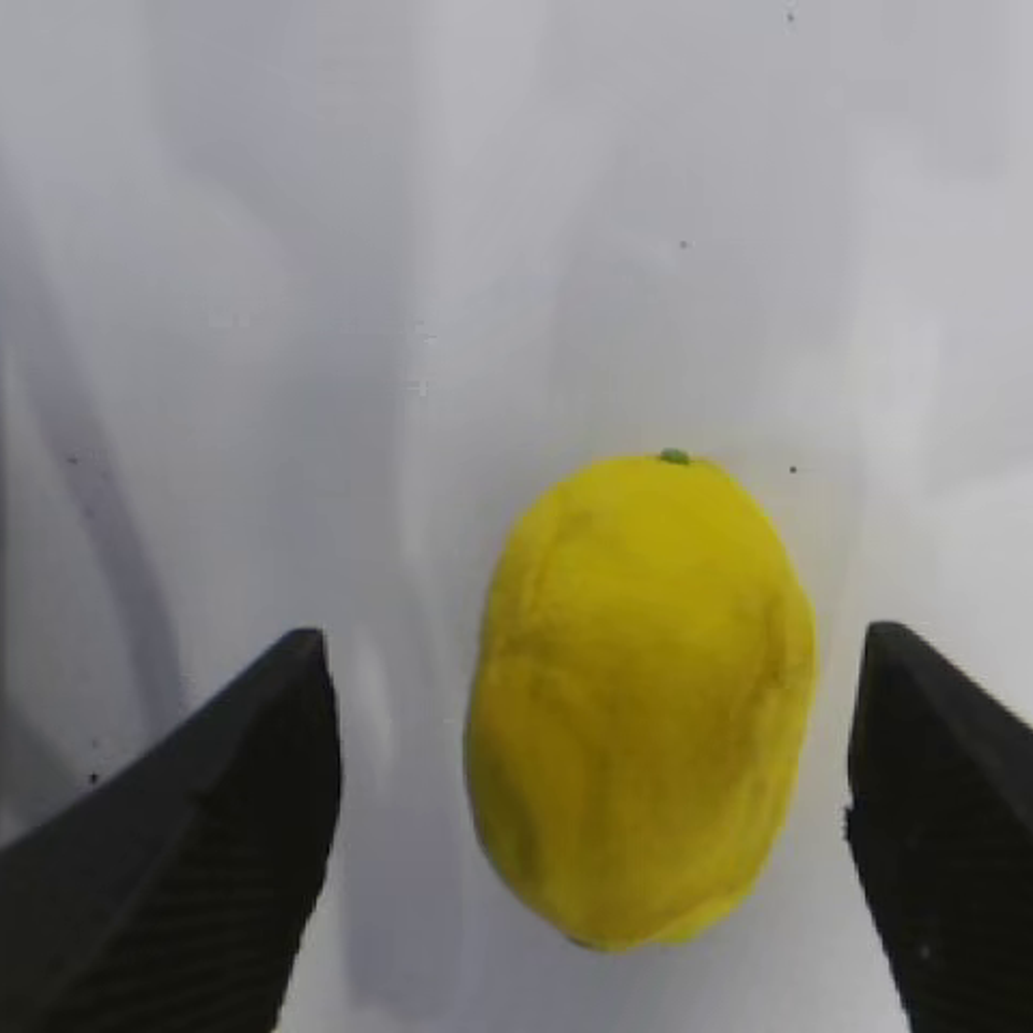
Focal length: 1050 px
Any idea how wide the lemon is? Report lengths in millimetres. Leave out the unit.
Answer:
45
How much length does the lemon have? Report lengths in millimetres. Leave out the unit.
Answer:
67
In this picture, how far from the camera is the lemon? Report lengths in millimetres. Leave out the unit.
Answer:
129
